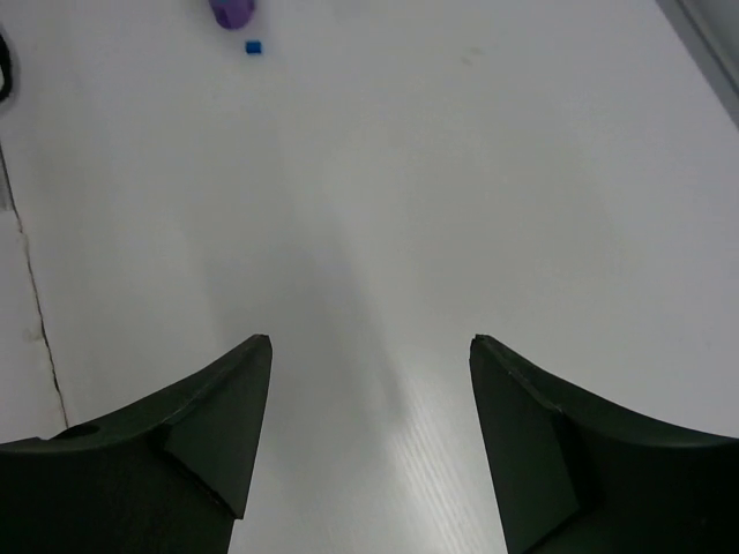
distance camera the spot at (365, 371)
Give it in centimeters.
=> 39.3 centimeters
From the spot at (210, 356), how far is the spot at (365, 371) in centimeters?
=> 13.5 centimeters
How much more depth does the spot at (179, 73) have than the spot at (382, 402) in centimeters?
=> 7.1 centimeters
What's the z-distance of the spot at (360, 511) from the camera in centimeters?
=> 36.7 centimeters
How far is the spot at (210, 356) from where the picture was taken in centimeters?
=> 39.2 centimeters
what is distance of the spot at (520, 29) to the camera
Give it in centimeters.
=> 48.3 centimeters
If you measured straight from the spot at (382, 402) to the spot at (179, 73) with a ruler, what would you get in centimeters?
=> 38.4 centimeters
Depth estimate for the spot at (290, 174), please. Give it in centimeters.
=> 43.5 centimeters
